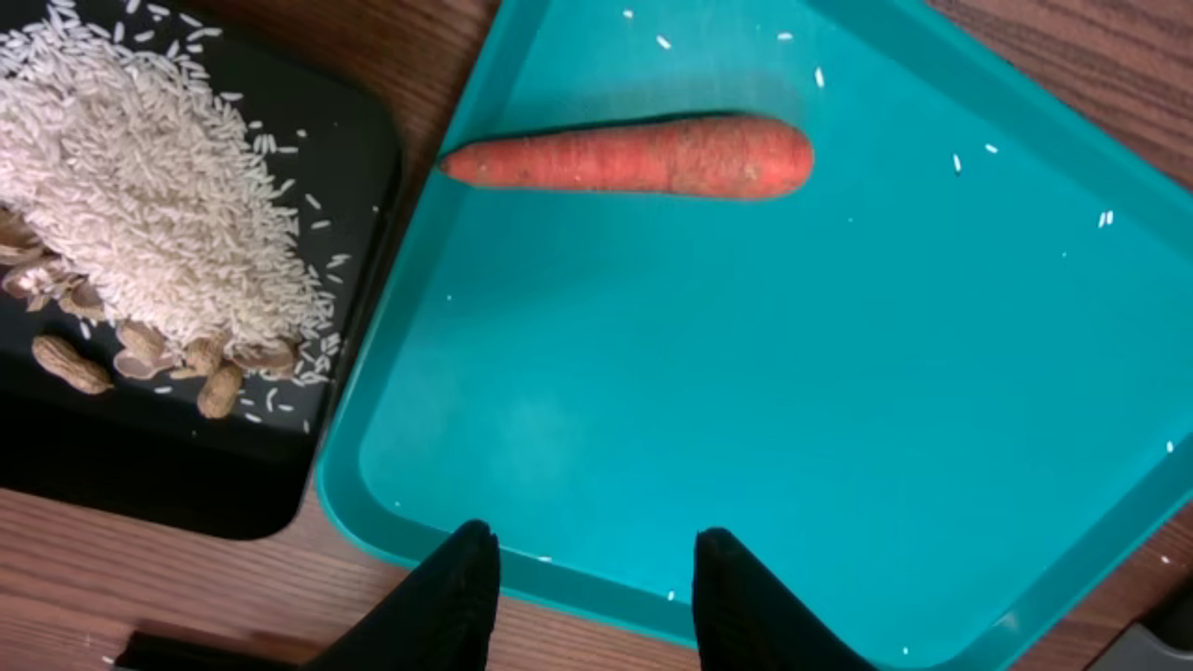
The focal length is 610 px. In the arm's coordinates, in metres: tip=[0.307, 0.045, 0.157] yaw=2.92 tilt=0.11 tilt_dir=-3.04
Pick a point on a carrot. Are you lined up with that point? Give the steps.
Carrot: pixel (634, 157)
Going straight down, the gripper lands at: (555, 257)
Offset right in the image ≈ 0.025 m
Offset up in the image ≈ 0.042 m
Image right, in the arm's axes = (cos(yaw), sin(yaw)) = (cos(2.92), sin(2.92)) = (-0.976, 0.220)
Image up, in the arm's axes = (-sin(yaw), cos(yaw)) = (-0.220, -0.976)
Move = offset right × image right + offset up × image up = 0.025 × (-0.976, 0.220) + 0.042 × (-0.220, -0.976) = (-0.034, -0.035) m
Target = tip + move = (0.307, 0.045) + (-0.034, -0.035) = (0.273, 0.010) m
Length of the move = √((-0.034)² + (-0.035)²) = 0.049 m
Lined up (within 0.02 m)? 0.049 ≥ 0.02, so no
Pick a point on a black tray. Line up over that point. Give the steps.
Black tray: pixel (355, 168)
Going straight down, the gripper lands at: (555, 257)
Offset right in the image ≈ -0.072 m
Offset up in the image ≈ 0.035 m
Image right, in the arm's axes = (cos(yaw), sin(yaw)) = (cos(2.92), sin(2.92)) = (-0.976, 0.220)
Image up, in the arm's axes = (-sin(yaw), cos(yaw)) = (-0.220, -0.976)
Move = offset right × image right + offset up × image up = -0.072 × (-0.976, 0.220) + 0.035 × (-0.220, -0.976) = (0.063, -0.050) m
Target = tip + move = (0.307, 0.045) + (0.063, -0.050) = (0.370, -0.005) m
Length of the move = √(0.063² + (-0.050)²) = 0.080 m
Already lined up (within 0.02 m)? 0.080 ≥ 0.02, so no
